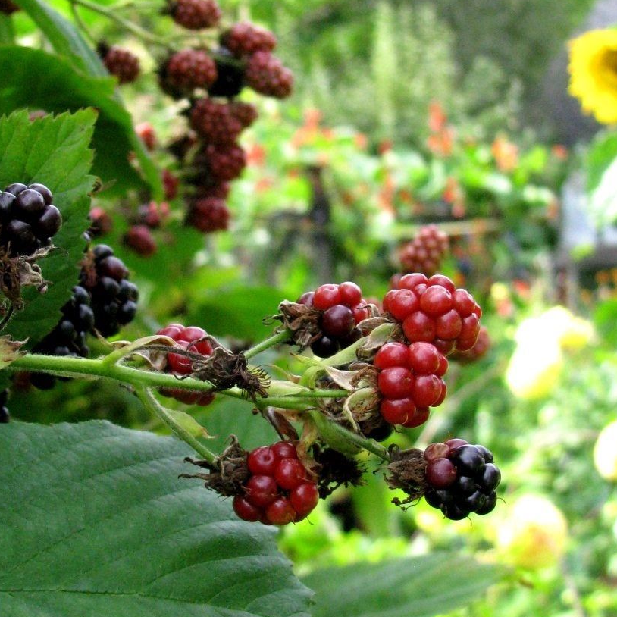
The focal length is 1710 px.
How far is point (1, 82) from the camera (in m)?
0.390
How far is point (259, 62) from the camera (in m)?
0.460
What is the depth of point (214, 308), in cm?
57.7
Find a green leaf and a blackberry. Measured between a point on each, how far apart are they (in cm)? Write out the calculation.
Green leaf: pixel (396, 591), depth ≈ 46.7 cm
Blackberry: pixel (108, 289), depth ≈ 36.1 cm
Offset across the image ≈ 10.6 cm
Depth offset = 46.7 − 36.1 = 10.6 cm
Distance = √(offset across the image² + depth offset²) = √(10.6² + 10.6²) = 15.0 cm
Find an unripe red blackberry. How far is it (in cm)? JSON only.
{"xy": [433, 312], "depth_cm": 32.3}
